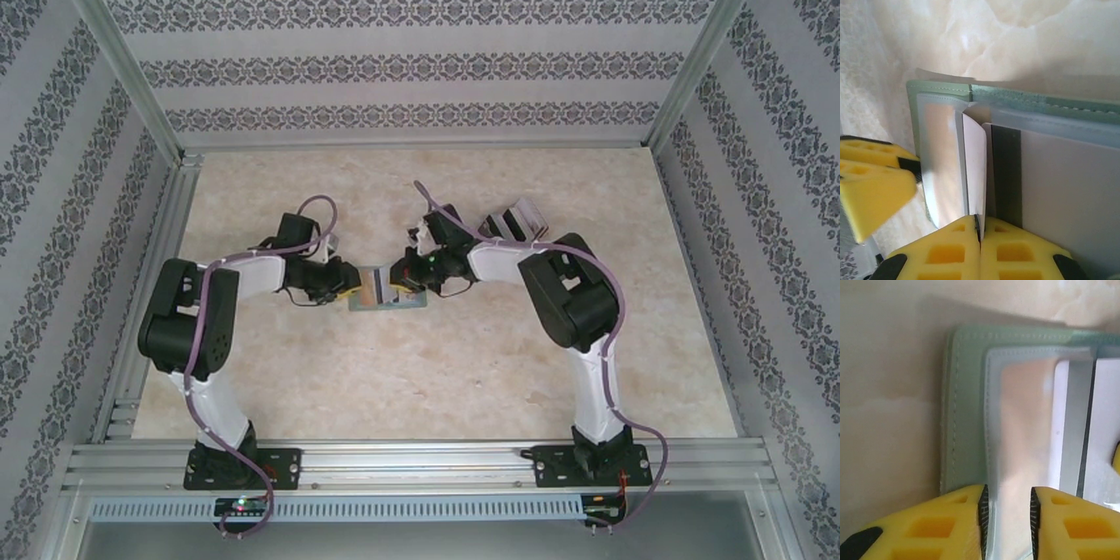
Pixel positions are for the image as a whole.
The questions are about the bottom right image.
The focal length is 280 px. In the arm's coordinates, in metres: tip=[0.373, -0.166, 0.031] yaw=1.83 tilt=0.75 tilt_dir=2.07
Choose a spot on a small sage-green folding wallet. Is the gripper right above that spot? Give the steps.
Small sage-green folding wallet: at (963, 416)
Going straight down, the gripper lands at: (993, 487)
Gap right in the image ≈ -0.010 m
Gap up in the image ≈ 0.029 m
Image right, in the arm's axes = (cos(yaw), sin(yaw)) = (cos(1.83), sin(1.83)) = (-0.256, 0.967)
Image up, in the arm's axes = (-sin(yaw), cos(yaw)) = (-0.967, -0.256)
Move = gap right * image right + gap up * image up = -0.010 * (-0.256, 0.967) + 0.029 * (-0.967, -0.256) = (-0.025, -0.017) m
Goal = tip + move = (0.373, -0.166) + (-0.025, -0.017) = (0.348, -0.183) m
Length of the move = sqrt((-0.025)^2 + (-0.017)^2) = 0.030 m
Lined up (within 0.02 m)? 0.030 >= 0.02, so no
